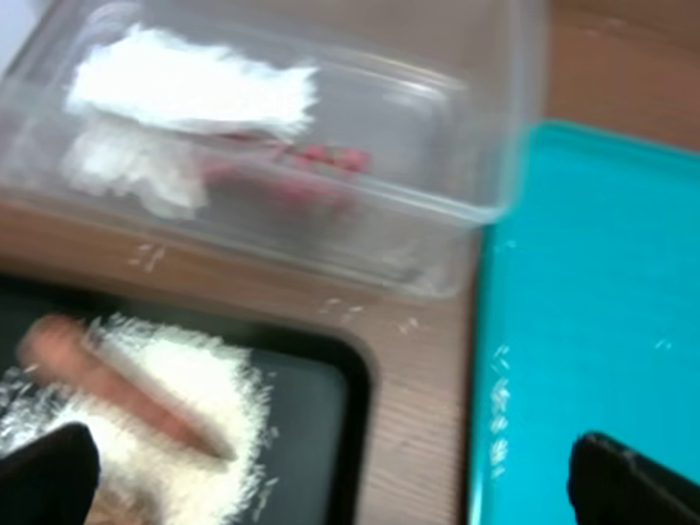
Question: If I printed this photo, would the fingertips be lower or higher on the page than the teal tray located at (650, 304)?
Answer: lower

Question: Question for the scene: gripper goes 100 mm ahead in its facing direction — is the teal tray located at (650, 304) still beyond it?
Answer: yep

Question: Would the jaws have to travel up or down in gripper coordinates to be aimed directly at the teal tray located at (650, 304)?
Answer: down

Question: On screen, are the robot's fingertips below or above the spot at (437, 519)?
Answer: above

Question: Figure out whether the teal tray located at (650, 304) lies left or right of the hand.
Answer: right

